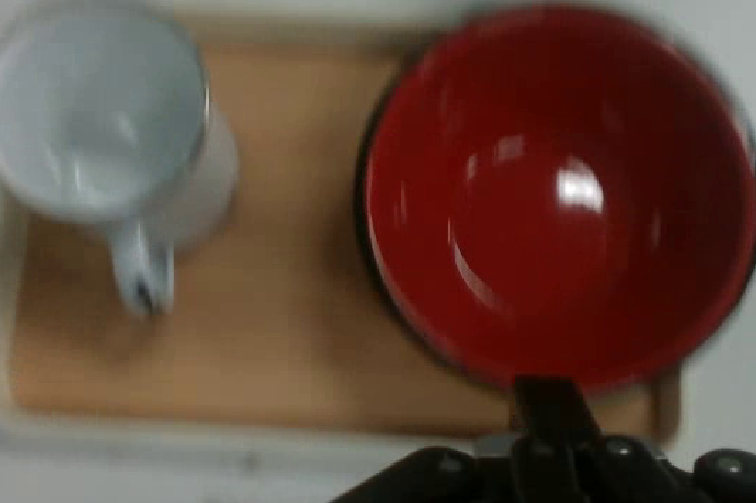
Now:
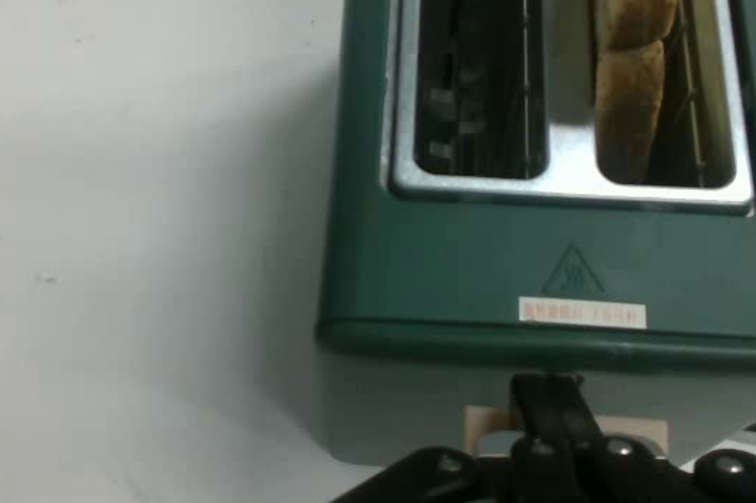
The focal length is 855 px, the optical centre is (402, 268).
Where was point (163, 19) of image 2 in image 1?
out of view
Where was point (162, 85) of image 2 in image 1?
out of view
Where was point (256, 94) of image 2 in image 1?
out of view
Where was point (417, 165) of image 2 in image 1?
out of view
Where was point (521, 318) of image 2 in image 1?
out of view
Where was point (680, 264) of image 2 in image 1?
out of view
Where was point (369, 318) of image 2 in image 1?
out of view
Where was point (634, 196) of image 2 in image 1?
out of view
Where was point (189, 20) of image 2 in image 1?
out of view
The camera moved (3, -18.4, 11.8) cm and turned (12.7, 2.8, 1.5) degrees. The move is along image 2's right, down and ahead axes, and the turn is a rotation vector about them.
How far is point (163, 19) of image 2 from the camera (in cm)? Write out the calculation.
Match in image 1: out of view, so can't triangulate
Depth ≈ 42.8 cm
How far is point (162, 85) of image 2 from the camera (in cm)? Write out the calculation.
Match in image 1: out of view, so can't triangulate
Depth ≈ 41.2 cm
